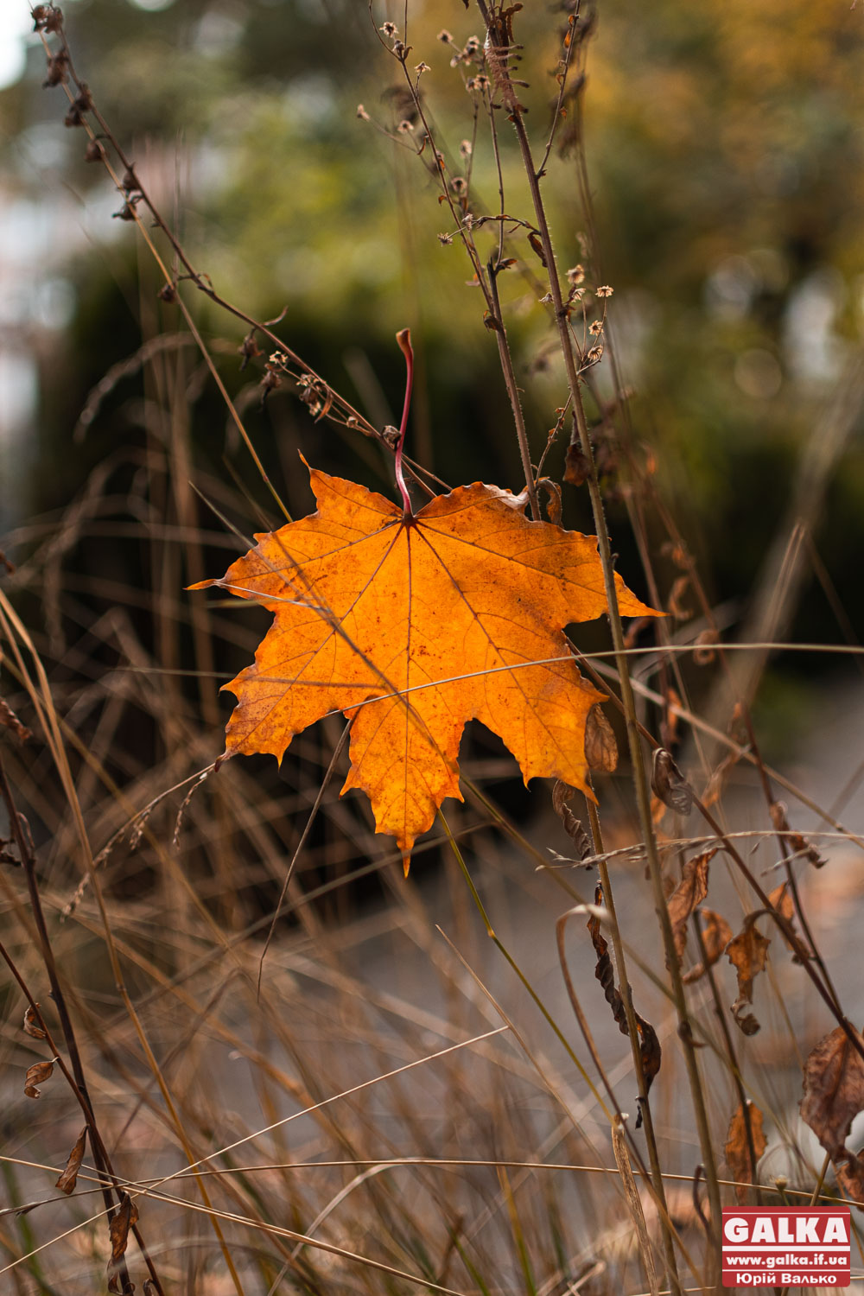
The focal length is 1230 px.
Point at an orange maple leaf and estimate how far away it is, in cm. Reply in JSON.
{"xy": [422, 640], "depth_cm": 41.4}
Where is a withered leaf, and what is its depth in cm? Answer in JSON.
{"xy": [617, 1002], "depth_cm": 38.1}
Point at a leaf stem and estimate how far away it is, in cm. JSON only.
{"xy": [404, 414], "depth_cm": 38.7}
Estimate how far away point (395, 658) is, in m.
0.42
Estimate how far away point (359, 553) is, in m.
0.41
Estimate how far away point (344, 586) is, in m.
0.41
